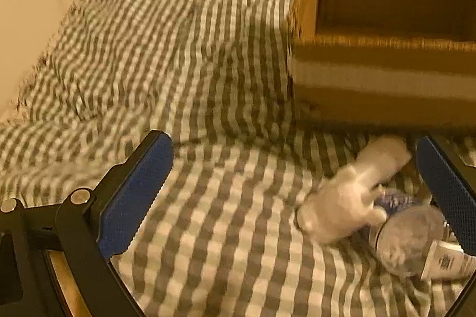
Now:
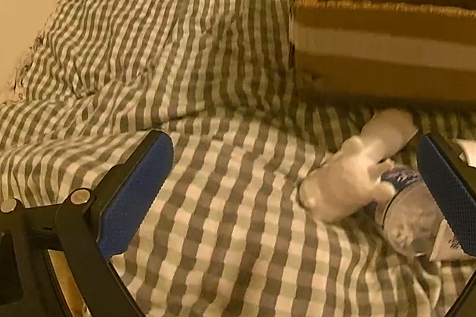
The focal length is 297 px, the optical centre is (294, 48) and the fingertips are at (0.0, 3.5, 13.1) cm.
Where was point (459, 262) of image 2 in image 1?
[450, 281]
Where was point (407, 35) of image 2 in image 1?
[400, 69]
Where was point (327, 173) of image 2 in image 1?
[323, 199]
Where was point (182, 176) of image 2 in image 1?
[187, 201]
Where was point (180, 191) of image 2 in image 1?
[185, 216]
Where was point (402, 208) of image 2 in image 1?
[394, 231]
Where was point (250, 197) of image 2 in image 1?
[250, 221]
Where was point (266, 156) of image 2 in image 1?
[265, 182]
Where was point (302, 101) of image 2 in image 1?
[300, 129]
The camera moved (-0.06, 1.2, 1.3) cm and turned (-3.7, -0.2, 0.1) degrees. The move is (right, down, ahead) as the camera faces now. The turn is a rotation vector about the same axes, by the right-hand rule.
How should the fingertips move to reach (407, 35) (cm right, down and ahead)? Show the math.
Same point in image 1: (400, 69)
Lens distortion: small
With the camera's turn undone = (400, 69) rotated by (3.7, 0.2, -0.1) degrees = (401, 50)
Disparity in y = 50 - 35 = 15 px
Pixels from centre = 50 - 48 = 2 px
Depth = (focal length * move down - pixels from centre * move ahead) / disparity = (297 * 1.2 - 2 * 1.3) / 15 = (356.4 - 2.6) / 15 = 353.8 / 15 = 23.6 cm
Right of the camera: about 9.5 cm
Down from the camera: about -1.1 cm
From the fingertips = (right, down, depth) - fingertips = (9.5, -1.1, 23.6) - (0.0, 3.5, 13.1) = (9.5, -4.6, 10.5) cm
Would closing now pinch that exact spot? no
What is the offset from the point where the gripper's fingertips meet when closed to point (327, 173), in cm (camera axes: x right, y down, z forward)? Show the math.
Same point in image 1: (323, 199)
Lens distortion: too large to triangulate
Depth: about 20.5 cm
Right of the camera: about 2.4 cm
Down from the camera: about 9.3 cm
From the fingertips = (right, down, depth) - fingertips = (2.4, 9.3, 20.5) - (0.0, 3.5, 13.1) = (2.4, 5.8, 7.4) cm
Would closing now pinch that exact spot? no
